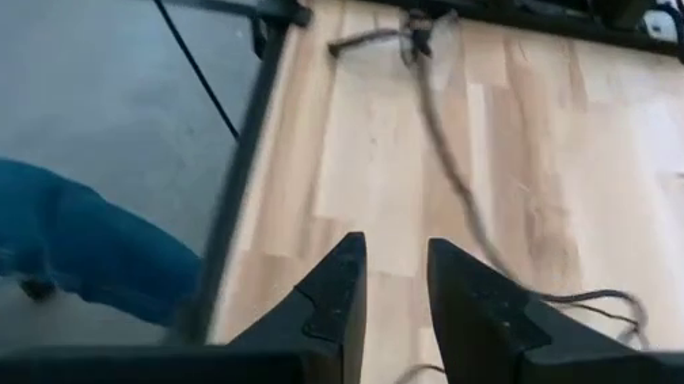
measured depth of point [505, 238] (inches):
14
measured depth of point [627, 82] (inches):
18
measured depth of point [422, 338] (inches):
12
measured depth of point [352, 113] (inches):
16
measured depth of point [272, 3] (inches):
18
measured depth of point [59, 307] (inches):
40
